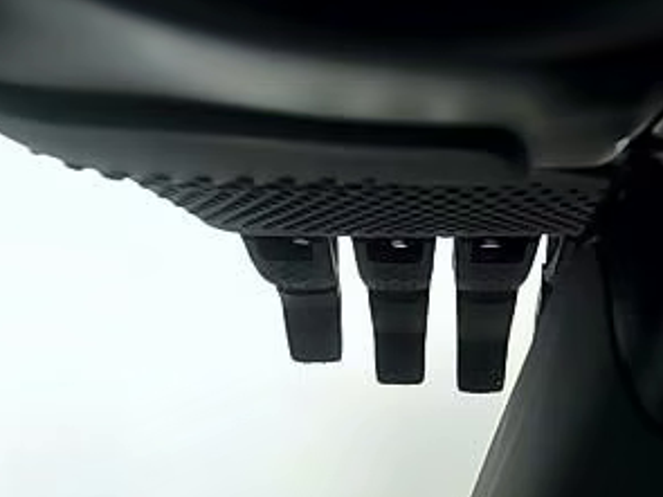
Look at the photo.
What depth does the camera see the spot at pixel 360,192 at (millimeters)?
76
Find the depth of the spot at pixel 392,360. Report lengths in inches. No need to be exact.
7
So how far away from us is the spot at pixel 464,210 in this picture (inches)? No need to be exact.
3
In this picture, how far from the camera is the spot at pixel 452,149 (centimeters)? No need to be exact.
6
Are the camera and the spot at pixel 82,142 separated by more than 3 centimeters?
Yes
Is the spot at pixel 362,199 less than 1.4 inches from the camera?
No
